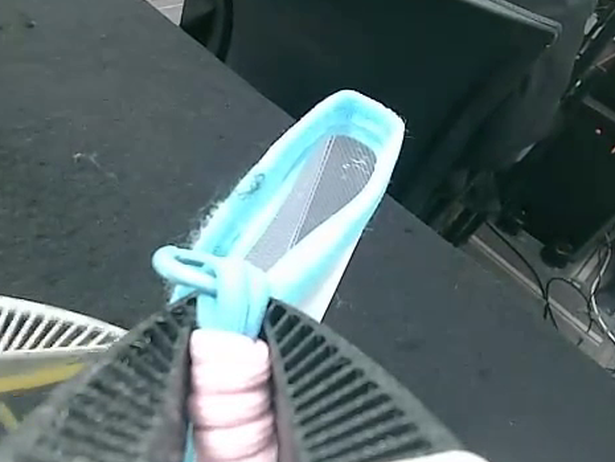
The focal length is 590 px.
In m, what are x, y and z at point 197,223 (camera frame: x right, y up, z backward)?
(-0.080, 0.006, -0.431)

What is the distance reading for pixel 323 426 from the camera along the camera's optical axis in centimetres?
9.2

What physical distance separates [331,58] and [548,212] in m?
1.11

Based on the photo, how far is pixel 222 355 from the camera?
113 mm

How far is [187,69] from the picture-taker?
21.55 inches

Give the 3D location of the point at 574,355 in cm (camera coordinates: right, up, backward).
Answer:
(20.2, -9.4, -46.4)

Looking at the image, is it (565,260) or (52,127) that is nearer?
(52,127)

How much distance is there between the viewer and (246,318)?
12.0 cm

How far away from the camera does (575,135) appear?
143.2cm

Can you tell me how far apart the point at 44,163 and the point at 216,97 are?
17.1cm

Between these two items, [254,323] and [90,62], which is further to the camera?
[90,62]

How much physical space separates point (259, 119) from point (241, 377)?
44.1 cm

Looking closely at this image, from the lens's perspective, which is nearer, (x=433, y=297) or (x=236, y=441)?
(x=236, y=441)

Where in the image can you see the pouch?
(311, 196)

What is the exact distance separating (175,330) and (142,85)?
0.44 metres

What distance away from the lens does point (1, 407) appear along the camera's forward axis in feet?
1.00

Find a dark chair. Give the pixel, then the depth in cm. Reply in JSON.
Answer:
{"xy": [384, 33], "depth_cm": 64.0}

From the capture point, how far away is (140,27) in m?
0.57

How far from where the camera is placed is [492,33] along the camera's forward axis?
588 mm
